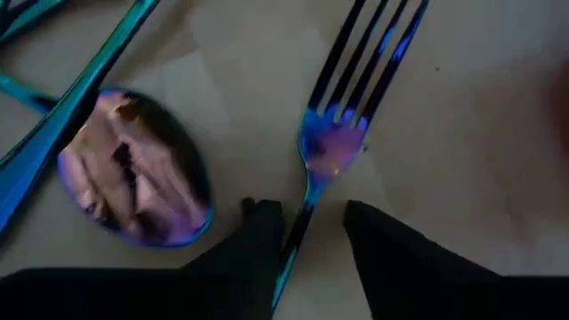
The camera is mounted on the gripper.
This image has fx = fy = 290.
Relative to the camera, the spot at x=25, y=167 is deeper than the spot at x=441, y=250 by 1.0 in.
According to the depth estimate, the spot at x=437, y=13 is 4.2 in from the camera.
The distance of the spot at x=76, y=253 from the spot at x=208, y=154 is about 2.2 in.
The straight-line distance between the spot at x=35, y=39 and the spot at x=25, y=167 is 1.6 in.
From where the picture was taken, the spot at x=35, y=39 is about 3.6 in away.
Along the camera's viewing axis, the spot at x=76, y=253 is 3.8 in out.
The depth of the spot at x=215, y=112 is 3.9 in.
